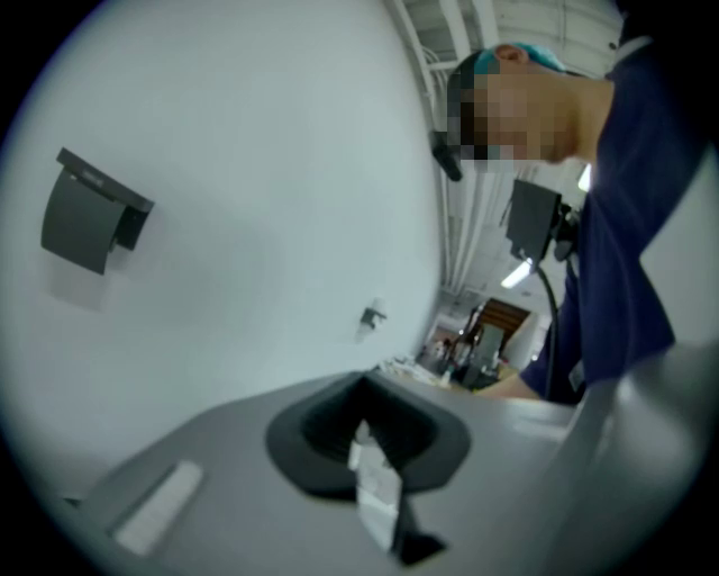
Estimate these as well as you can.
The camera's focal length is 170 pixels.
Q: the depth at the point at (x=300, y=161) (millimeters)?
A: 385
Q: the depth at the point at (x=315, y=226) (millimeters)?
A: 509
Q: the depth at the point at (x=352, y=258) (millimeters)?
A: 727
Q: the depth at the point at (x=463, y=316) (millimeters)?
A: 4628
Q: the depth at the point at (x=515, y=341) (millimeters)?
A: 3182
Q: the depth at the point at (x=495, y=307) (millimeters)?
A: 3557
